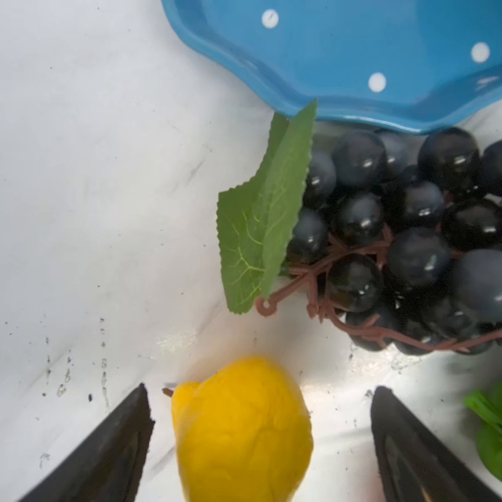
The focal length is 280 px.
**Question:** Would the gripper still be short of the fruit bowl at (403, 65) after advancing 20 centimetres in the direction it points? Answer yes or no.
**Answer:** No

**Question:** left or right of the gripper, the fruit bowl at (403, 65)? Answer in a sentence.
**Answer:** From the hand's current position, the fruit bowl at (403, 65) is to the right.

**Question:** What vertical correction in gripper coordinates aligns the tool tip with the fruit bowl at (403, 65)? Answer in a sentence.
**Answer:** For the arm to point straight at the fruit bowl at (403, 65), its up/down shift in the gripper's own frame is 9.7 centimetres up.

